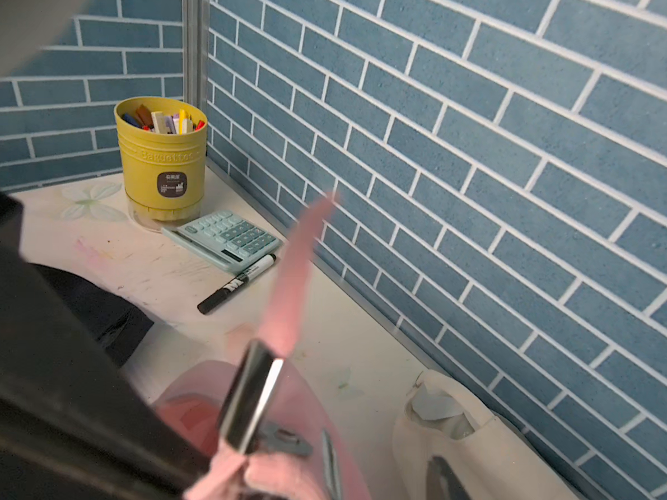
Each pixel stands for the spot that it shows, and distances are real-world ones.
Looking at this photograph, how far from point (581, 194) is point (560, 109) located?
80 mm

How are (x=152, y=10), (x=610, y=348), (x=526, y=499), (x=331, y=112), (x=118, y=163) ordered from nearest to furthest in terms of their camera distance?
(x=526, y=499) < (x=610, y=348) < (x=331, y=112) < (x=152, y=10) < (x=118, y=163)

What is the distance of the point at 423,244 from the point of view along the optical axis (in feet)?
1.70

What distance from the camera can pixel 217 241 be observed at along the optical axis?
1.940 feet

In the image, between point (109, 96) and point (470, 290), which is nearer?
point (470, 290)

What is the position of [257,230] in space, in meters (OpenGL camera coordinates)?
(-0.126, 0.030, -0.642)

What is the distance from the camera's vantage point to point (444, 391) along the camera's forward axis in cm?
35.4

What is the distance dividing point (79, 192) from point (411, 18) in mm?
569

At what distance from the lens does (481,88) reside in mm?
407

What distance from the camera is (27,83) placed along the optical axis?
1.963 feet

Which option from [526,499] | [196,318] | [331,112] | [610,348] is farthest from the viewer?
[331,112]

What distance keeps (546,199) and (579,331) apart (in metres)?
0.14

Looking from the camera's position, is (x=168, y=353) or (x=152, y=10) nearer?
(x=168, y=353)

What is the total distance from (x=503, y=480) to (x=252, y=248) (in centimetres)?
43.8

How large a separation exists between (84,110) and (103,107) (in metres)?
0.03

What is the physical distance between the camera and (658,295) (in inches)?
13.80

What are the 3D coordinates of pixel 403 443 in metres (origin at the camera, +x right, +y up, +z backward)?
(0.071, -0.181, -0.374)

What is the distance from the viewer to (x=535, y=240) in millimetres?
414

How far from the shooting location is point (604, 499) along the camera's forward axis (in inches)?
17.50

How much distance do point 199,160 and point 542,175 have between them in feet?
1.51

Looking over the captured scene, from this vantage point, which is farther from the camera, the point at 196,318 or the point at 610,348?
the point at 196,318

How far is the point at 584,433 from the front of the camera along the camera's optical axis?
1.436 feet

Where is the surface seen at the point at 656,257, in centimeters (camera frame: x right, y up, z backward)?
(30.3, -0.7, -34.3)
